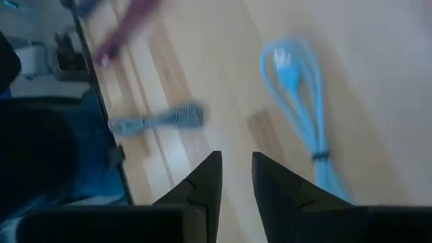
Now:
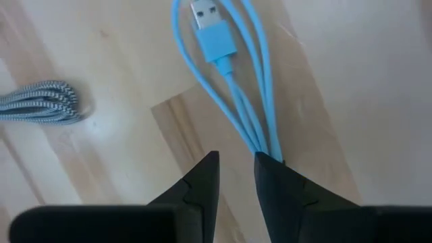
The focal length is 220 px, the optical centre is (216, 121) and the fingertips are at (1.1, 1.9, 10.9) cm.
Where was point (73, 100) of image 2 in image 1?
[199, 113]
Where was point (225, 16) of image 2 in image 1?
[294, 60]
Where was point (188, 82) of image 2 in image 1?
[270, 102]
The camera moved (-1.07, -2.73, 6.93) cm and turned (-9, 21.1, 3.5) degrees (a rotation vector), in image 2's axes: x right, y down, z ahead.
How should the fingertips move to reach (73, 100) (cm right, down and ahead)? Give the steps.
Match in image 1: (199, 113)
Lens distortion: small
With the camera's turn undone = (199, 113) rotated by (9, -21.1, -3.5) degrees = (108, 79)
Parallax in x = 108 - 73 = 35 px
Pixels from centre = 108 - 216 = -108 px
Depth = (focal length * move right - pixels from centre * move ahead) / parallax = (220 * (-1.07) - (-108) * 6.93) / 35 = (-235.4 - (-748.44)) / 35 = 513.04 / 35 = 14.7 cm
Right of the camera ≈ -9.7 cm
Down from the camera ≈ -1.5 cm
From the fingertips = (right, down, depth) - fingertips = (-9.7, -1.5, 14.7) - (1.1, 1.9, 10.9) = (-10.8, -3.4, 3.8) cm
Between the fingers? no
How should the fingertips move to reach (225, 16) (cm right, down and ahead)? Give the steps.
Match in image 1: (294, 60)
Lens distortion: small
With the camera's turn undone = (294, 60) rotated by (9, -21.1, -3.5) degrees = (207, 23)
Parallax in x = 207 - 225 = -18 px
Pixels from centre = 207 - 216 = -9 px
Depth = (focal length * move right - pixels from centre * move ahead) / parallax = (220 * (-1.07) - (-9) * 6.93) / (-18) = (-235.4 - (-62.37)) / (-18) = -173.03 / (-18) = 9.6 cm
Right of the camera = (x - centre x) * depth / focal length = (225 - 216) * 9.6 / 220 = 0.4 cm
Down from the camera = (y - centre y) * depth / focal length = (16 - 121) * 9.6 / 220 = -4.6 cm
From the fingertips = (right, down, depth) - fingertips = (0.4, -4.6, 9.6) - (1.1, 1.9, 10.9) = (-0.7, -6.5, -1.3) cm
Between the fingers? no
